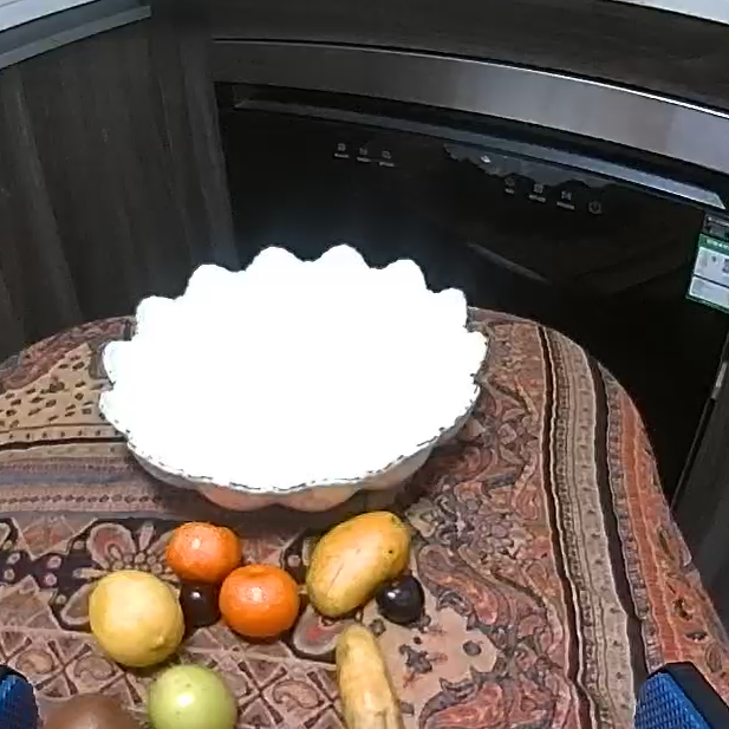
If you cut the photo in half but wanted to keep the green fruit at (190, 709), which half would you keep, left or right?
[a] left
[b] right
[a] left
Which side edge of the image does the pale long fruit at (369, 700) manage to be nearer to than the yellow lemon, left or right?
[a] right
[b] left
[a] right
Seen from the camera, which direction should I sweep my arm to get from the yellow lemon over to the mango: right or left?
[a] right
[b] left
[a] right
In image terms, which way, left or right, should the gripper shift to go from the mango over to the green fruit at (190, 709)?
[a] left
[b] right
[a] left
